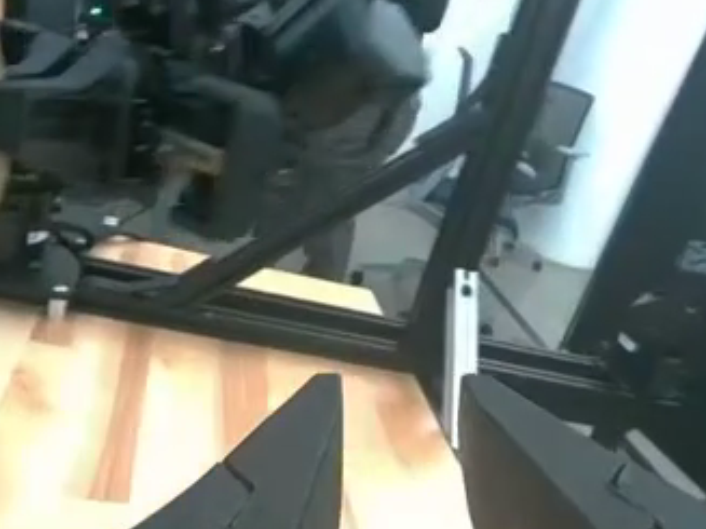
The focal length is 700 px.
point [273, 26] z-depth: 33.9 cm
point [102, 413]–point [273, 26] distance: 26.5 cm
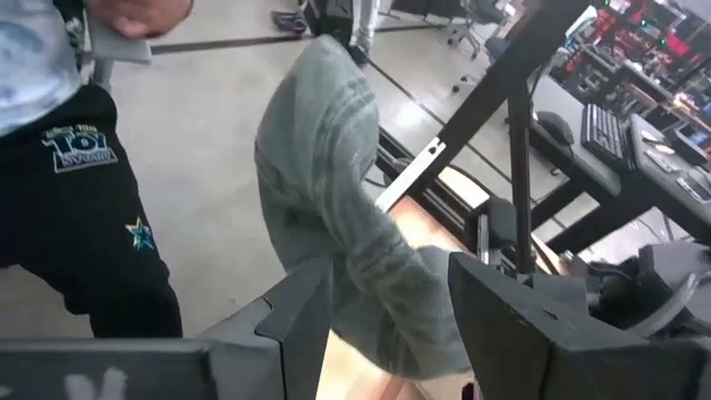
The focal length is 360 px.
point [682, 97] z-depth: 298.2 cm
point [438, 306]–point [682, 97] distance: 402.6 cm
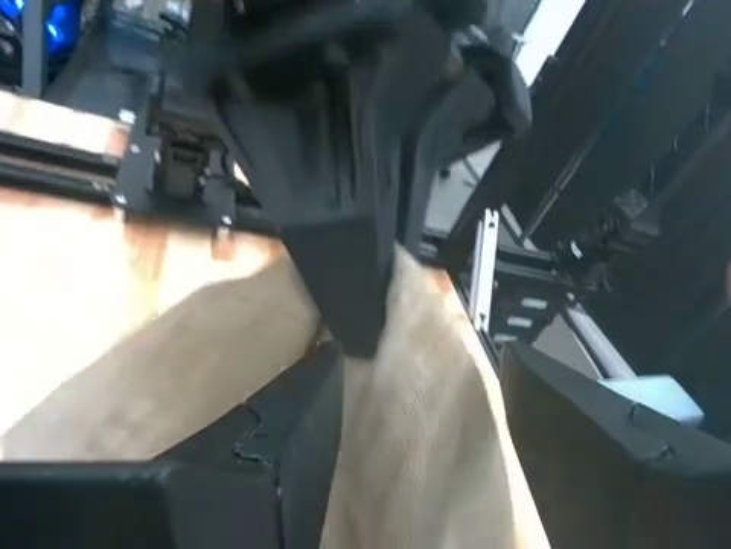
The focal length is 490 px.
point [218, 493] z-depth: 4.2 cm
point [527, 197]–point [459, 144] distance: 294.7 cm
